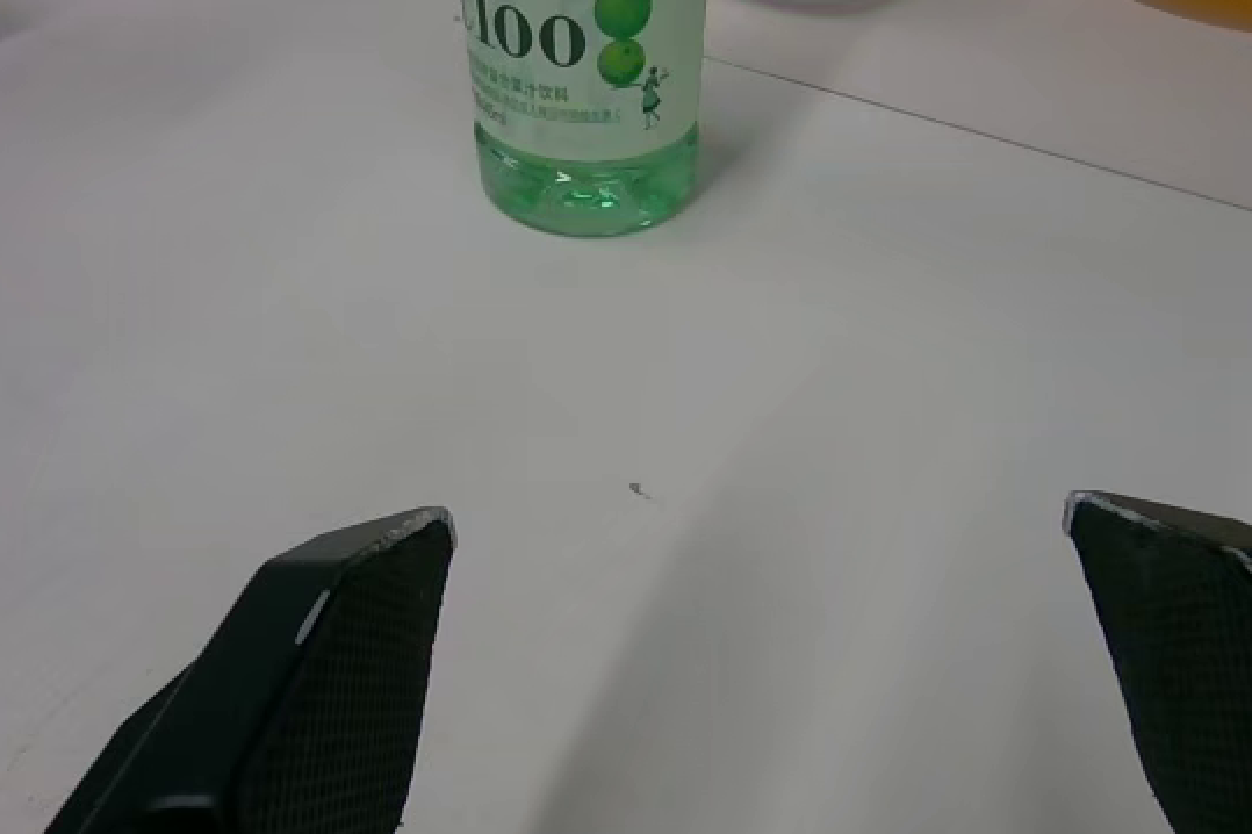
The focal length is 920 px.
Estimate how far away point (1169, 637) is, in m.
0.083
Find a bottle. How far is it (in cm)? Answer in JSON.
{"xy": [586, 8], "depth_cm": 20.4}
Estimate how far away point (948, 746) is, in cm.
15.8
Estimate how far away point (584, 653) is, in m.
0.169
